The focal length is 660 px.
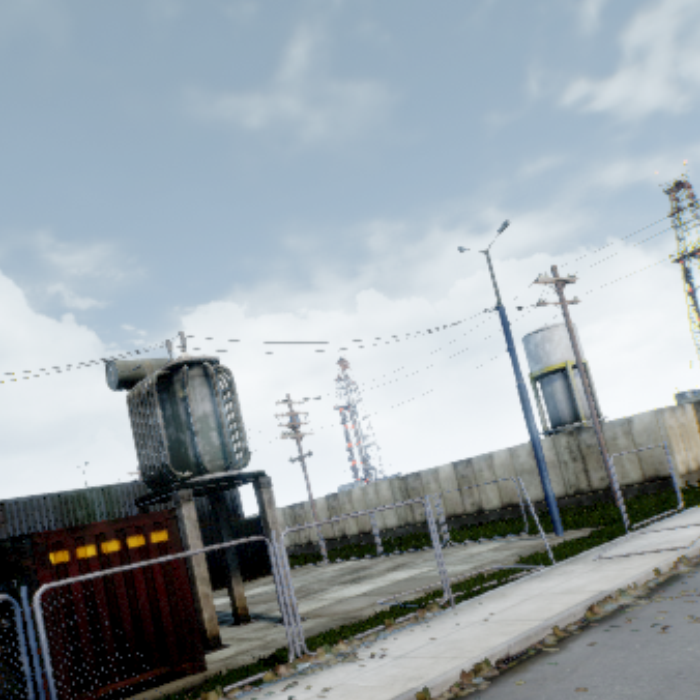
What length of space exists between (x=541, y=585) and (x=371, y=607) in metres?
3.91

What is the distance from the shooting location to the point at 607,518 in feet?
71.0

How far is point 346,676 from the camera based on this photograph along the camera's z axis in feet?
28.6

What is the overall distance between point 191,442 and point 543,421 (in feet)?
135

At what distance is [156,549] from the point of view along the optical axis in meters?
11.4

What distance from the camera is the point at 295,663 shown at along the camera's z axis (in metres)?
9.53

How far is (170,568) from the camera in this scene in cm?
1144

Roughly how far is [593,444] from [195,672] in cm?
2333

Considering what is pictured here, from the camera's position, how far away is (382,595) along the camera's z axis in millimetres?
16052

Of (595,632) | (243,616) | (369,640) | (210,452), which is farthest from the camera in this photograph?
(243,616)

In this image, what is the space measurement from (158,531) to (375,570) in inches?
506

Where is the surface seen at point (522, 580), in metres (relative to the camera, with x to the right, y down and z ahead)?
(3.68, 5.01, 13.65)

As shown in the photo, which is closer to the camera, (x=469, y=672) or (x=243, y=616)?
(x=469, y=672)

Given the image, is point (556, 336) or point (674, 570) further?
point (556, 336)

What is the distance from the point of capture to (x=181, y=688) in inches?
411

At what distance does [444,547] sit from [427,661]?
61.8 ft

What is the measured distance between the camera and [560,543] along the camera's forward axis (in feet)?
62.0

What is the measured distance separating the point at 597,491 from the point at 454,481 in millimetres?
7992

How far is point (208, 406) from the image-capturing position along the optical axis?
1521cm

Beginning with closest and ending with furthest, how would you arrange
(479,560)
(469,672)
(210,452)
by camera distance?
(469,672) < (210,452) < (479,560)

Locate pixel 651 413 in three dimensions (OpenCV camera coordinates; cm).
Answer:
(1260, 292, 2815)

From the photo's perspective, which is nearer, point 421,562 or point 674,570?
point 674,570

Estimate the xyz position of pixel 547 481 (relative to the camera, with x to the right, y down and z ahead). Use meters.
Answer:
(6.34, 4.40, 21.12)
